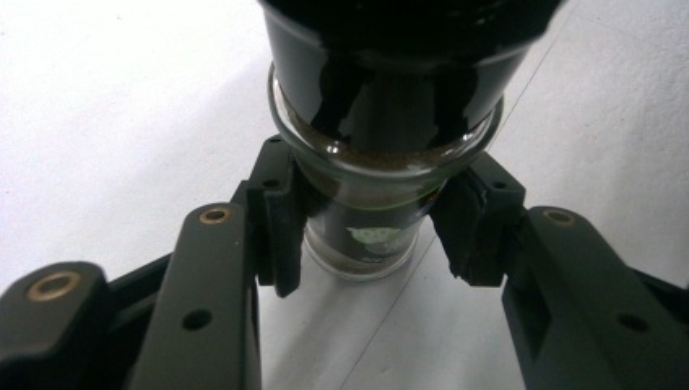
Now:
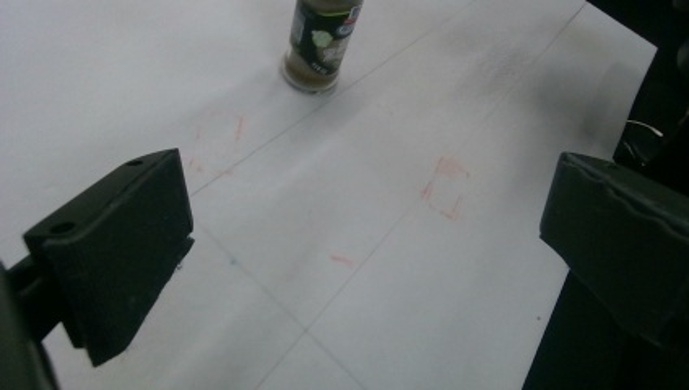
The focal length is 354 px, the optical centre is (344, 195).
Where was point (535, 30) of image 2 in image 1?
out of view
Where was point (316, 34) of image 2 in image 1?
[358, 232]
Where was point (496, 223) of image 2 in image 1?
out of view
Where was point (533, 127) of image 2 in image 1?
out of view
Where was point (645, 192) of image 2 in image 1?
on the gripper
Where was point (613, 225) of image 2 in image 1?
on the gripper
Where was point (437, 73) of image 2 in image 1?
[594, 133]
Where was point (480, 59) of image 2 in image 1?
[660, 68]
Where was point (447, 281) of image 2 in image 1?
out of view
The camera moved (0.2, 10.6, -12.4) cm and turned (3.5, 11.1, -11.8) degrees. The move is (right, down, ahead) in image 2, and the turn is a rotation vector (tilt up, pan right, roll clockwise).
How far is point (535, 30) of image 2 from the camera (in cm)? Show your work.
Same point in image 1: out of view, so can't triangulate
Depth: about 39.0 cm
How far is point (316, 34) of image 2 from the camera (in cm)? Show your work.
Same point in image 1: (358, 232)
Lens distortion: small
Corrected for the turn = (358, 232) rotated by (-3.5, -11.1, 11.8) degrees = (279, 250)
Shift in y = 250 - 34 = 216 px
Pixels from centre = 250 - 195 = 55 px
Depth = (focal length * move down - pixels from centre * move ahead) / shift = (354 * 10.6 - 55 * (-12.4)) / 216 = (3752.4 - (-682)) / 216 = 4434.4 / 216 = 20.5 cm
